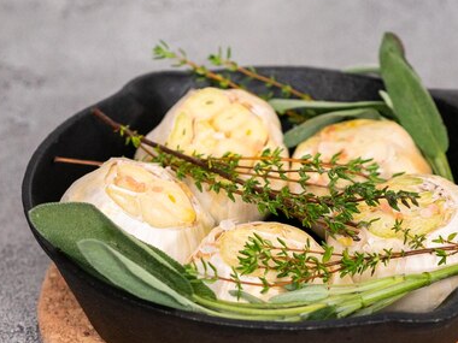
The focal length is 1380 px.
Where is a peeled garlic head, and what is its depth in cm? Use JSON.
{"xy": [421, 220], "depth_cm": 47.3}
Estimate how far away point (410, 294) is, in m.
0.463
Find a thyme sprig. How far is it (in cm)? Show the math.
Pixel: (266, 183)
Endpoints: (93, 113), (416, 205)
Apparent size = √((416 − 93)² + (205 − 113)²) = 336 px
Actual size ≈ 11.9 cm
Depth = focal length × actual size / apparent size = 1380 × 11.9 / 336 = 48.9 cm
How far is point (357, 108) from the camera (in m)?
0.561
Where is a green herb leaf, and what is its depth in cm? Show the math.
Pixel: (106, 231)
Endpoints: (31, 210), (193, 289)
Apparent size = √((193 − 31)² + (289 − 210)²) = 180 px
Actual size ≈ 5.8 cm
Depth = focal length × actual size / apparent size = 1380 × 5.8 / 180 = 44.5 cm
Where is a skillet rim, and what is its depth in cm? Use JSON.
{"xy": [315, 325], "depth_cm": 42.0}
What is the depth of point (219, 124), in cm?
52.0
